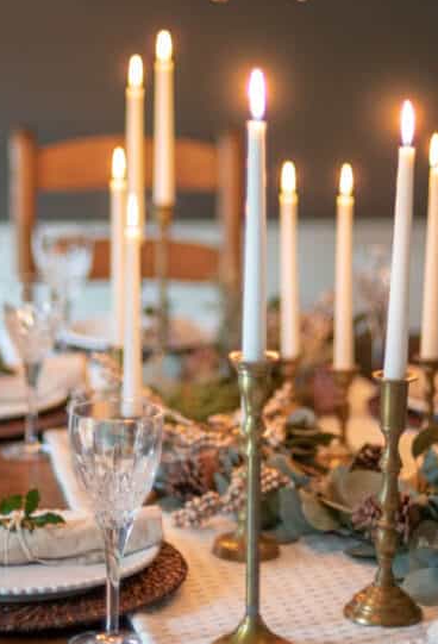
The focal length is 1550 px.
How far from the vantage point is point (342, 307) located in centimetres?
166

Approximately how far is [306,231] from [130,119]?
1.66 m

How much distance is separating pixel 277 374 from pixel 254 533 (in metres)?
0.86

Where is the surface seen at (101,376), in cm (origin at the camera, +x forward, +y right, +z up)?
(207, -16, -7)

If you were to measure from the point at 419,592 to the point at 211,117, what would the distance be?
7.92 feet

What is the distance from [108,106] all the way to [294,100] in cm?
46

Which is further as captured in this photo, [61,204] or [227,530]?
[61,204]

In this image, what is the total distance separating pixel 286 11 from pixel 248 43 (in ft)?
0.40

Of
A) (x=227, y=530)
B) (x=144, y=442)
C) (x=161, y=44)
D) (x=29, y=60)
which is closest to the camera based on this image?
(x=144, y=442)

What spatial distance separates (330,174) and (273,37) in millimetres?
367

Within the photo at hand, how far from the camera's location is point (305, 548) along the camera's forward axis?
1.63 meters

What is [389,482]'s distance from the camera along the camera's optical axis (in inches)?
54.3

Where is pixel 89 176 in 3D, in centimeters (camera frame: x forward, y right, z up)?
(311, -26, 29)

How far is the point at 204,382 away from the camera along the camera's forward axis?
2109mm

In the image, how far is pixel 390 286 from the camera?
1.32 metres

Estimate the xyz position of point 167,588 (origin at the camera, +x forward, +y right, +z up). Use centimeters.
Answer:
(145, -5, -24)

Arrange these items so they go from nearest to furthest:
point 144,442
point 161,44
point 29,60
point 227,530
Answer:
point 144,442 < point 227,530 < point 161,44 < point 29,60

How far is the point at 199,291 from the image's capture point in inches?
154

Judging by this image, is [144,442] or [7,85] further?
[7,85]

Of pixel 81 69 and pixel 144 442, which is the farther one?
pixel 81 69

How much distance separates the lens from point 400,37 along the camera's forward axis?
377 cm

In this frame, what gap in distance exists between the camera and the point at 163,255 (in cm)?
235

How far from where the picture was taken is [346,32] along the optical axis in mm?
3748
